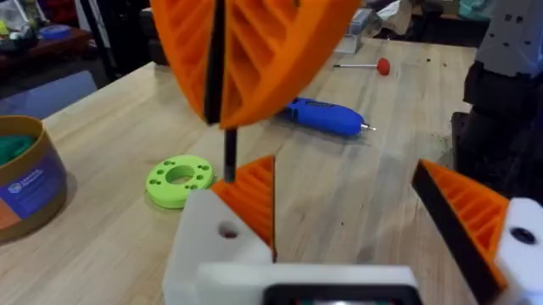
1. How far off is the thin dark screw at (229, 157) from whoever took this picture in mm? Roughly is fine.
134 millimeters
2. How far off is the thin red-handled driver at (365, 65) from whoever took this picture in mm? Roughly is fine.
732 millimeters
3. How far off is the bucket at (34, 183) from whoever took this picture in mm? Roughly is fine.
341 millimeters
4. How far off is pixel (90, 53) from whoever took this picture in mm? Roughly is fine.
2945 millimeters
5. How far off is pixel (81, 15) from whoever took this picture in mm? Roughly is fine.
2832 millimeters
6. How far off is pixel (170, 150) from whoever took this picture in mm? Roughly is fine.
487 millimeters
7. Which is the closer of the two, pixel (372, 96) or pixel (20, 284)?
Pixel (20, 284)
